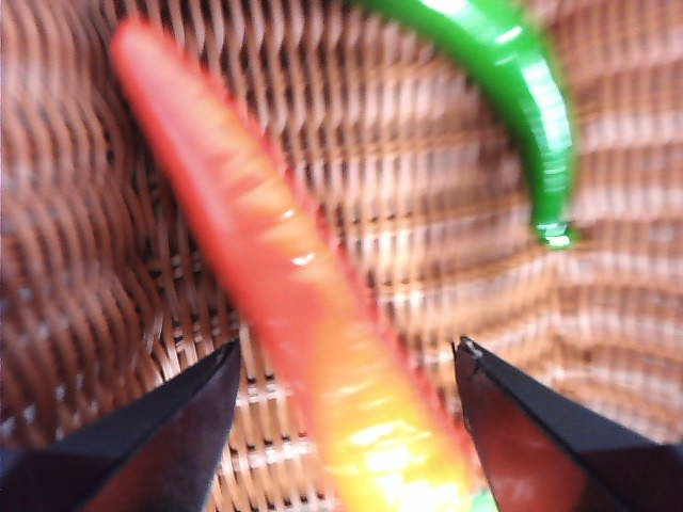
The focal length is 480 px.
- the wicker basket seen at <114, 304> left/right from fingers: 2 inches to the left
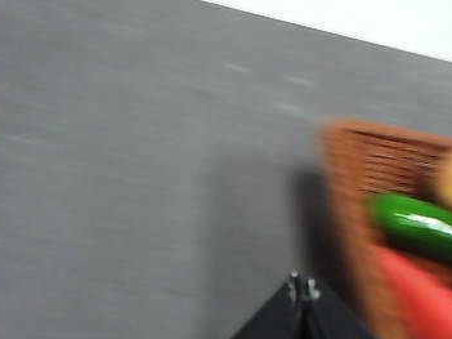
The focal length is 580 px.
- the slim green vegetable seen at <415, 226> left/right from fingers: 3 inches to the right
